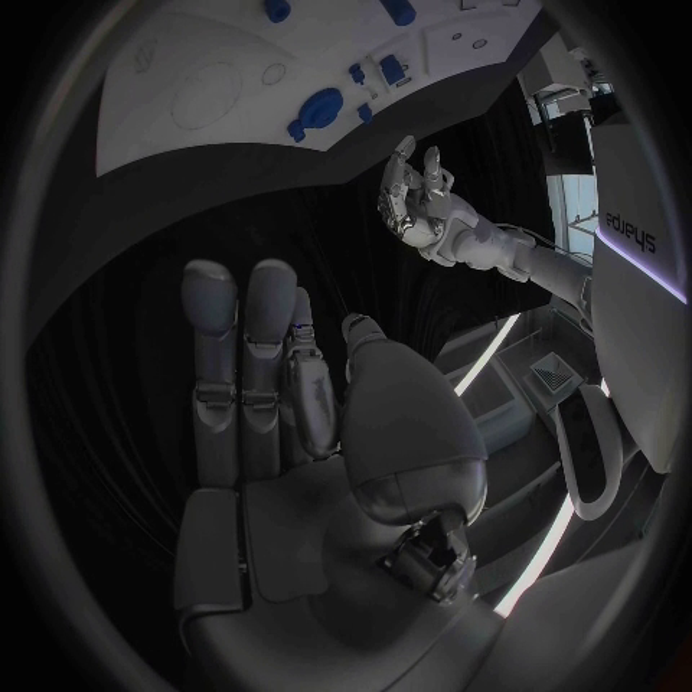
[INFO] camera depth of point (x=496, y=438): 174.3 cm
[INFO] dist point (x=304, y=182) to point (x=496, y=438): 262.6 cm
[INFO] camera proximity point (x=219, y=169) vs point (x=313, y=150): Point (x=219, y=169)
